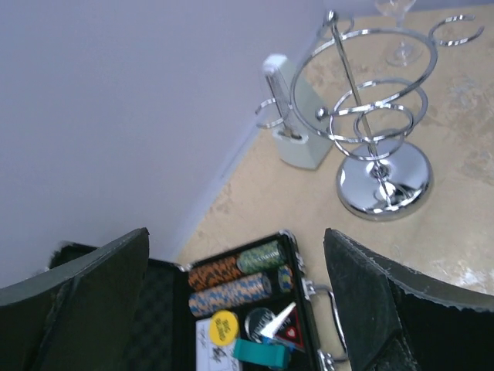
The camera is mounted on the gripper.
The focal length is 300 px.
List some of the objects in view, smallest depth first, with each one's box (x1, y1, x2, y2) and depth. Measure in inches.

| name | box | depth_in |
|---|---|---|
| poker chip stack | [189, 273, 272, 317] | 17.8 |
| yellow round disc | [209, 311, 239, 346] | 18.0 |
| poker chip stack | [237, 241, 286, 274] | 18.5 |
| black poker case | [50, 230, 346, 371] | 18.5 |
| chrome wire holder | [289, 11, 484, 221] | 18.5 |
| poker chip stack | [188, 257, 245, 291] | 19.8 |

